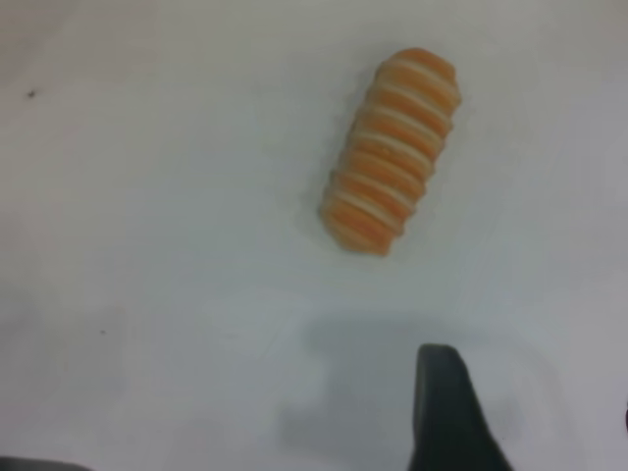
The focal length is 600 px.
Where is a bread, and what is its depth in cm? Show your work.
Pixel: (402, 127)
Opposite edges: (350, 250), (432, 54)
Span in the image = √((432 - 350)² + (250 - 54)²) = 212 px
Actual span ≈ 14.3 cm
Depth = focal length · actual span / span in the image = 600 · 14.3 / 212 = 40.5 cm
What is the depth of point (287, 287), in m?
0.406
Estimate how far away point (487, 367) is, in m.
0.407
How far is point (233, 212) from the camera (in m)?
0.411
